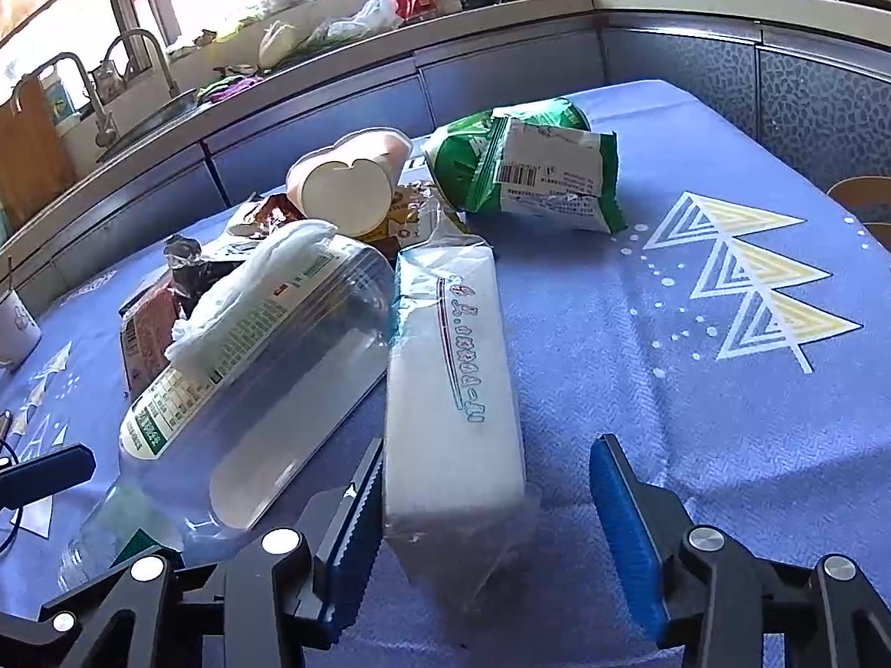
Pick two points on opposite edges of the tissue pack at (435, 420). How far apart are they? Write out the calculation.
True span: about 3.2 cm
Endpoints: (385, 420), (519, 420)
Span in pixels = 519 - 385 = 134 px
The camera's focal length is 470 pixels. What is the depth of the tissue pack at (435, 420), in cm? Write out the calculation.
Depth = focal length * true span / span in pixels = 470 * 3.2 / 134 = 11.2 cm
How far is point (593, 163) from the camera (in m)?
0.258
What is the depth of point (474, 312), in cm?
13.0
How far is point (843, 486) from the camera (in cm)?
12.1
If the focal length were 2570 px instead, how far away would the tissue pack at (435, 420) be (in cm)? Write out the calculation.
Depth = focal length * true span / span in pixels = 2570 * 3.2 / 134 = 61.4 cm
